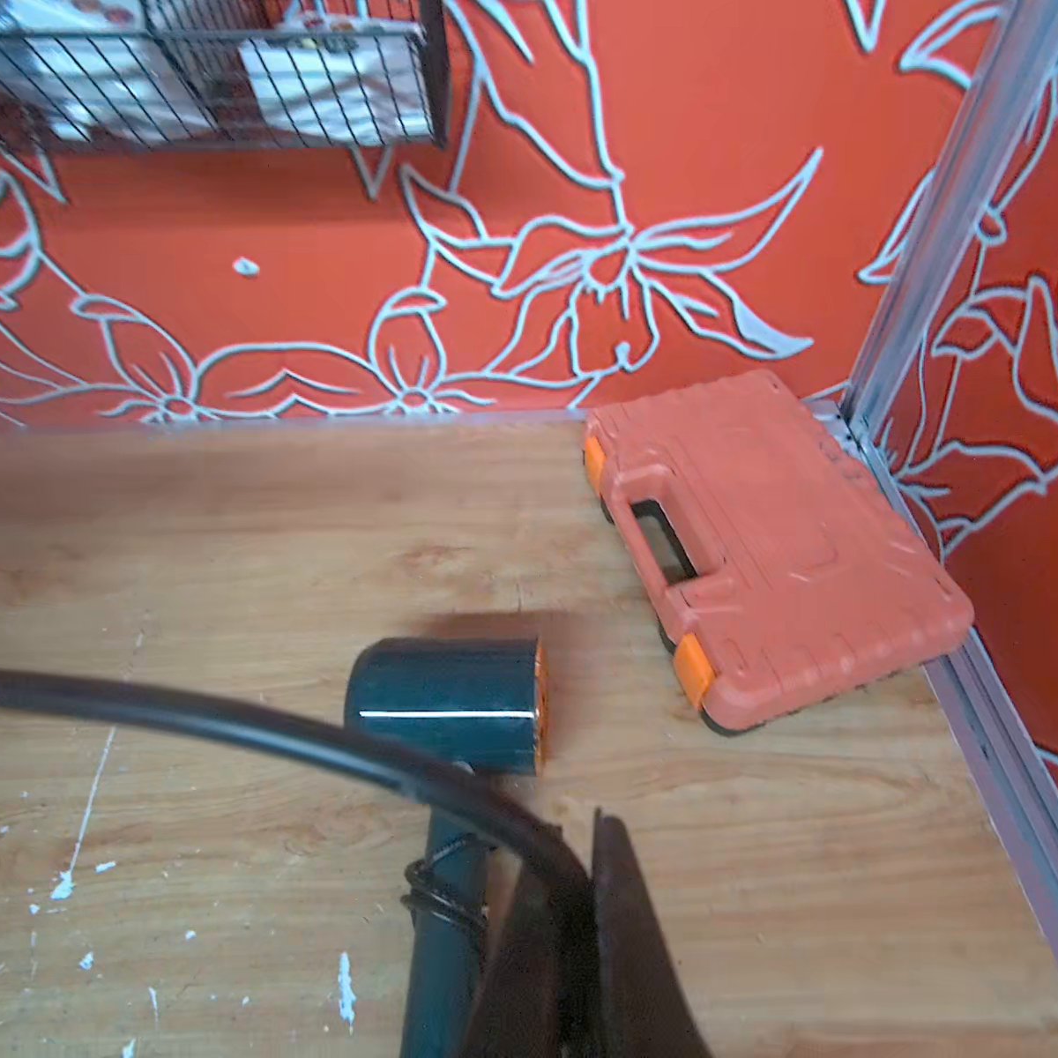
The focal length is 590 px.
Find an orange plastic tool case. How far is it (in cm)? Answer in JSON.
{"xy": [813, 600], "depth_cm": 38.8}
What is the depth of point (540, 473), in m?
0.538
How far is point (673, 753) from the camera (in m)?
0.383
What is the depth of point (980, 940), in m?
0.321
